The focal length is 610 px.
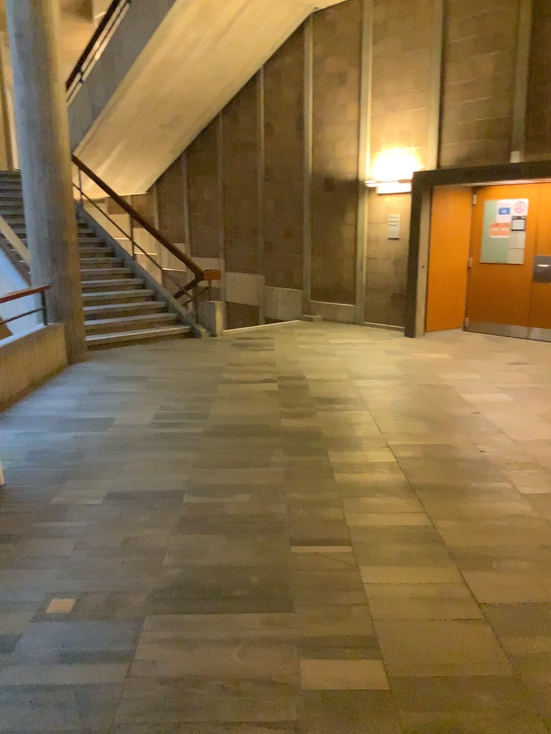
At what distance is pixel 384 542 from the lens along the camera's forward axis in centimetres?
300

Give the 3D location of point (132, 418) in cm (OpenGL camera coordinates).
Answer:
(-115, -48, -491)

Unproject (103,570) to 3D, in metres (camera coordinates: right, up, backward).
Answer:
(-0.77, -0.96, -2.76)

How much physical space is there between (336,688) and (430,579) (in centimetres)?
80

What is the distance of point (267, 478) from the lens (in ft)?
12.3

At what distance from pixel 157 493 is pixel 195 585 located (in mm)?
1000

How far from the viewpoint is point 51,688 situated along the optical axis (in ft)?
6.77

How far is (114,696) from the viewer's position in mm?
2018

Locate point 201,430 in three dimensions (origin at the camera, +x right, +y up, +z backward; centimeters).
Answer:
(-56, -54, -462)

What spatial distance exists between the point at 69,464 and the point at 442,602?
2.55m

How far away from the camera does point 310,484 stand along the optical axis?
368 cm

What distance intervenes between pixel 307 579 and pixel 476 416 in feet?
8.95

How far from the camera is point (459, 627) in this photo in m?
2.35

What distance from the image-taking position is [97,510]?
3.35 meters

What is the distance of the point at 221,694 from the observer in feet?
6.66

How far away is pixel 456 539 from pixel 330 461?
115cm

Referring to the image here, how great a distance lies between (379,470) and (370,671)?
1833 mm

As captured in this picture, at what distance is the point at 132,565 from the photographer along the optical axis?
110 inches
